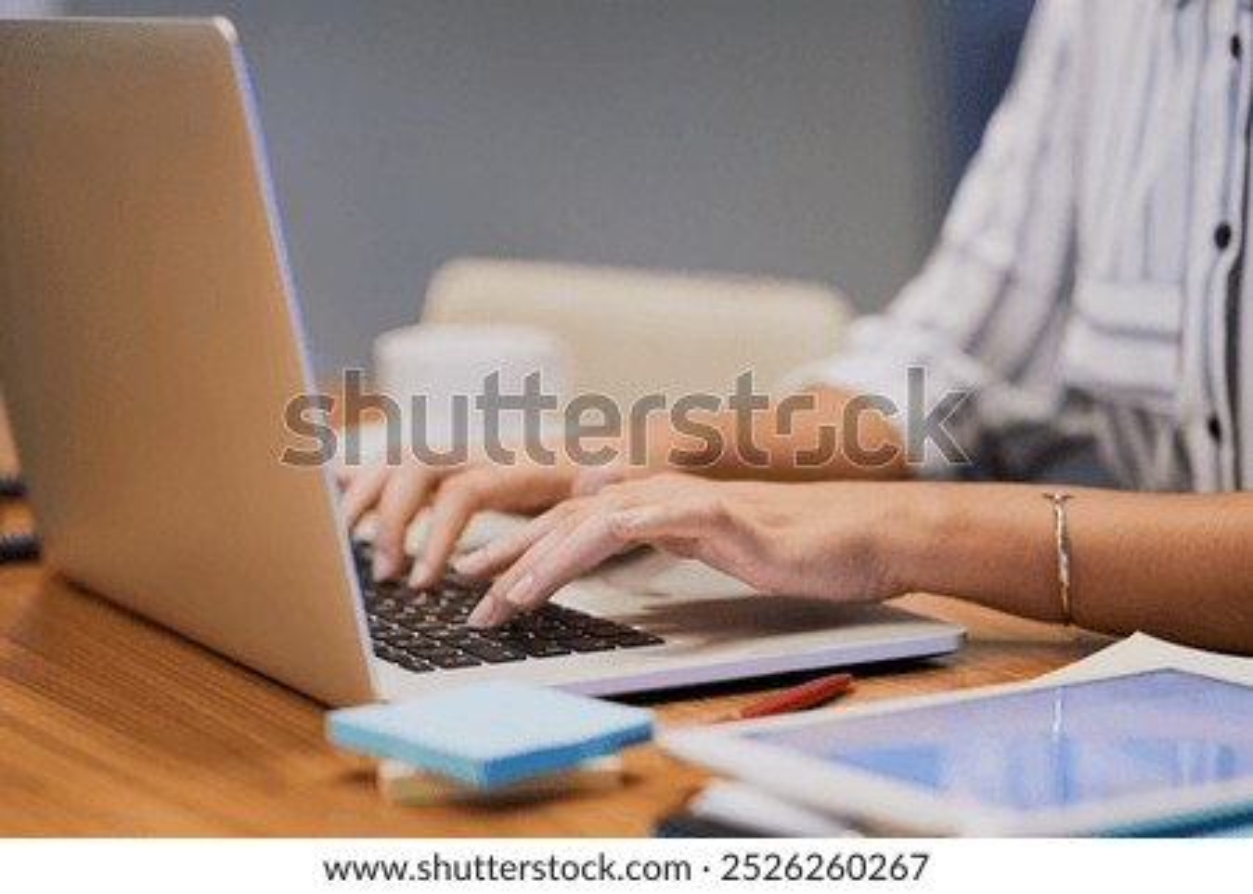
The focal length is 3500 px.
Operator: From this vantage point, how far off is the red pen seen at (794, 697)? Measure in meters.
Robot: 1.204 meters
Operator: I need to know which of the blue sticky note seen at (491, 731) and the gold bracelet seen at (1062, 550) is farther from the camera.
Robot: the gold bracelet
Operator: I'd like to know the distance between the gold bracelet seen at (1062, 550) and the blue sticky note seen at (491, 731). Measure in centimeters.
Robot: 32.6 centimeters
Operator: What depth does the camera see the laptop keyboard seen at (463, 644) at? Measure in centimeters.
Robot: 126.2 centimeters
